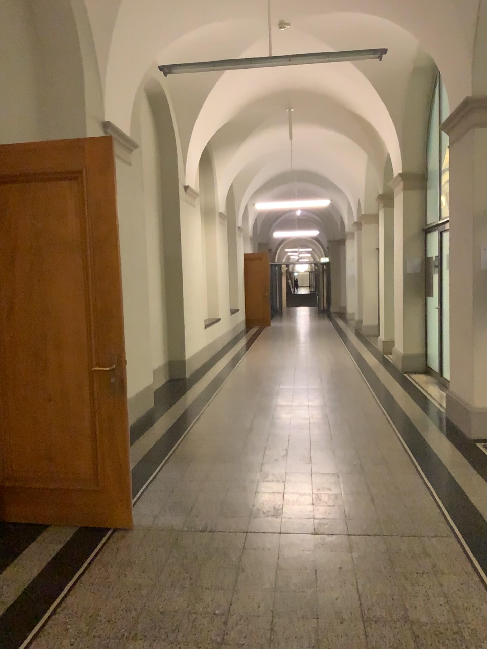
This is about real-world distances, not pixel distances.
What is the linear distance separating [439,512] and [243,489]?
132 centimetres

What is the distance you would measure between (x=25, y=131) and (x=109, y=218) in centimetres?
195

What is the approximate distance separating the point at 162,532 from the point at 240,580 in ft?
2.33

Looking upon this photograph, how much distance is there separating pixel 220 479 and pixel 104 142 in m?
2.51

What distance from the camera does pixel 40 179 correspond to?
3270 millimetres

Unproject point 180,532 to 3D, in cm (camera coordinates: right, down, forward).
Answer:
(-39, 125, 325)

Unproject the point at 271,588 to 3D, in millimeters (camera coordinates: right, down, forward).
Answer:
(131, 1298, 2652)

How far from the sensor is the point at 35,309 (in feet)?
11.0

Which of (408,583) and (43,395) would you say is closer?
(408,583)

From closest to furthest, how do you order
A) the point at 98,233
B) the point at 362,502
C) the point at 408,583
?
the point at 408,583, the point at 98,233, the point at 362,502

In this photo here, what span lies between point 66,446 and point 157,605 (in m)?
1.23

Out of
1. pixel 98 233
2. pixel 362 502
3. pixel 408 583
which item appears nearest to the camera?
pixel 408 583

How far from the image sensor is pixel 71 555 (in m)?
3.01

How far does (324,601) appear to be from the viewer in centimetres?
254

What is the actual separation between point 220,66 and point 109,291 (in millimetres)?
1832

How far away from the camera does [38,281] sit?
3.32 m

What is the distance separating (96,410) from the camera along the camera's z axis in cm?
330

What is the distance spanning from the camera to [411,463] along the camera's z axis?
4266 millimetres

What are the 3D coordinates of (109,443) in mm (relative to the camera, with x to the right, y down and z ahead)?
(-817, 731, 3277)

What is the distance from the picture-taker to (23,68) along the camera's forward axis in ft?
14.8

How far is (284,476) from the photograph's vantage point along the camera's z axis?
13.5 feet

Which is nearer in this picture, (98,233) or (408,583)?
(408,583)
